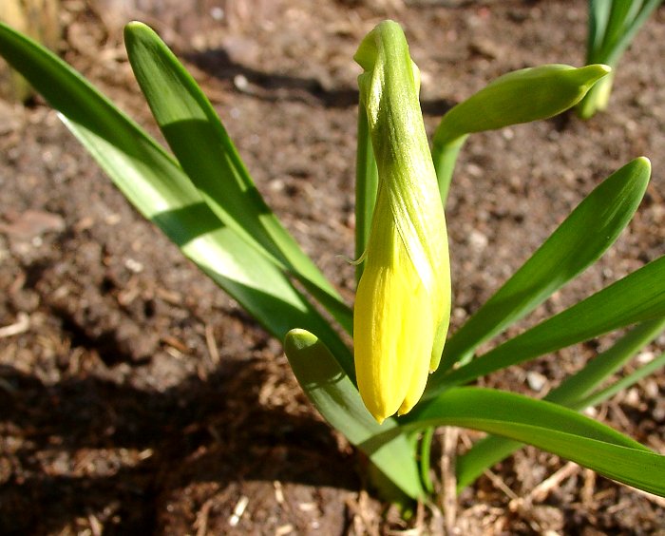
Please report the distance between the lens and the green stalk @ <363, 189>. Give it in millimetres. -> 204 millimetres
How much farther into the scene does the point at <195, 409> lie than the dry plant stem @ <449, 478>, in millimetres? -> 38 millimetres
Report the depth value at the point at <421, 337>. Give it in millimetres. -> 170 millimetres
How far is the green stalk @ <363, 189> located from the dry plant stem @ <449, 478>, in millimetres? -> 73 millimetres
